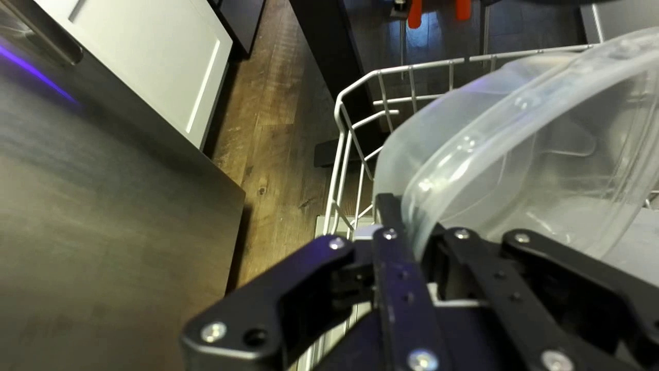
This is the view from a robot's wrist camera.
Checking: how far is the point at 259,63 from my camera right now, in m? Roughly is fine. 1.58
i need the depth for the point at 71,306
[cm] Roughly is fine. 61
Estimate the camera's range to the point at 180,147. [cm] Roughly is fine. 89
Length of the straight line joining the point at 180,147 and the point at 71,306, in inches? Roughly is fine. 16
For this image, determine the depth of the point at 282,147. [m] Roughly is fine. 1.32
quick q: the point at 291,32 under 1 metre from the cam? no
